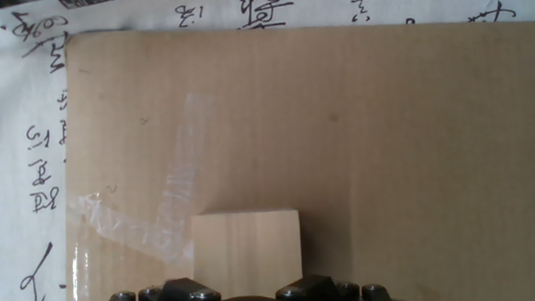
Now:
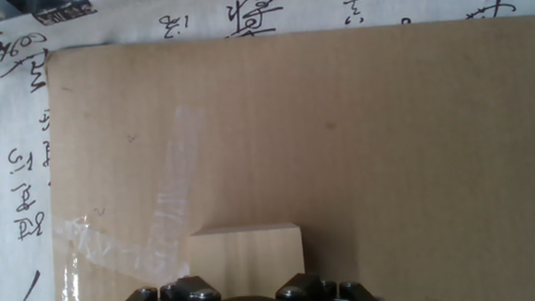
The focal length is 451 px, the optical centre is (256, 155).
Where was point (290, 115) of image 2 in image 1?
[295, 106]
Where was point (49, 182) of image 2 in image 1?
[65, 159]
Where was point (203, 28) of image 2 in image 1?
[217, 19]
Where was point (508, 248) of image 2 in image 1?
[496, 241]
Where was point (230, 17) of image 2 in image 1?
[243, 10]
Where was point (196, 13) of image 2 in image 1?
[211, 4]
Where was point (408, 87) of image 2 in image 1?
[409, 85]
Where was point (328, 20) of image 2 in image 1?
[336, 17]
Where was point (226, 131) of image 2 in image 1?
[235, 119]
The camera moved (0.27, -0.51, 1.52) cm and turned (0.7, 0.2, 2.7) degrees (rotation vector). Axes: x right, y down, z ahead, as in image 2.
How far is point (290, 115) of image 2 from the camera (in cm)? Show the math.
In image 1: (295, 106)
Lens distortion: small
Without the rotation = (295, 106) rotated by (-0.7, -0.2, -2.7) degrees = (291, 110)
Parallax in y = 110 - 115 = -5 px, too small to triangulate
Depth by eye: about 29.4 cm
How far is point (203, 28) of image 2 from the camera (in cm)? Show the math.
In image 1: (217, 19)
Lens distortion: small
Without the rotation = (217, 19) rotated by (-0.7, -0.2, -2.7) degrees = (209, 27)
Parallax in x = 209 - 203 = 6 px, too small to triangulate
Depth by eye: about 30.4 cm
